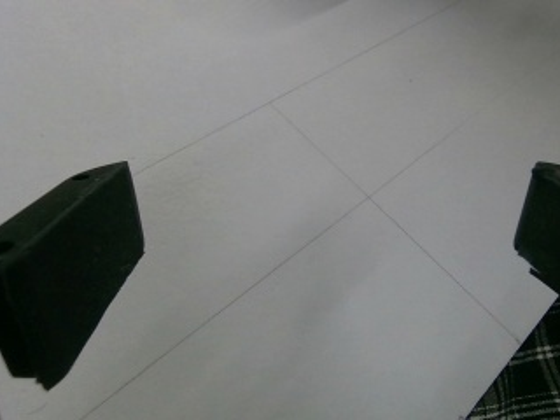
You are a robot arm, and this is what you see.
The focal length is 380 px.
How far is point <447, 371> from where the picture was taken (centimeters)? 17.4 cm
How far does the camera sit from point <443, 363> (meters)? 0.176 m
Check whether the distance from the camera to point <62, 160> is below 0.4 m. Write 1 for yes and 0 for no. 1
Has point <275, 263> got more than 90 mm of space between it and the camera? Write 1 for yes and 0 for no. 1
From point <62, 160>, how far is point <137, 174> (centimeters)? 4.3 cm
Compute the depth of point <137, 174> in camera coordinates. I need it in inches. 8.7 in
